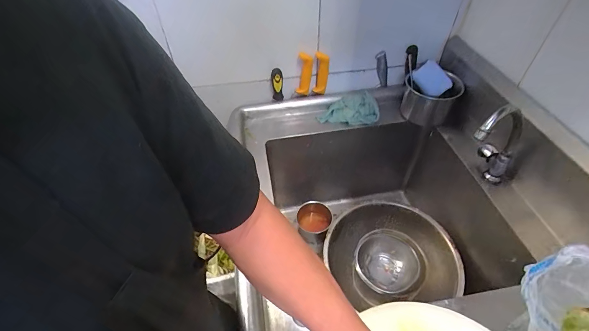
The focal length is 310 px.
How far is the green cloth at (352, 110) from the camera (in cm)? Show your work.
Endpoints: (317, 119), (378, 106)
Physical size ≈ 18.7 cm
Size in the image = √((378 - 317)² + (119 - 106)²) = 62 px
Depth = focal length · physical size / size in the image = 310 · 18.7 / 62 = 93.5 cm
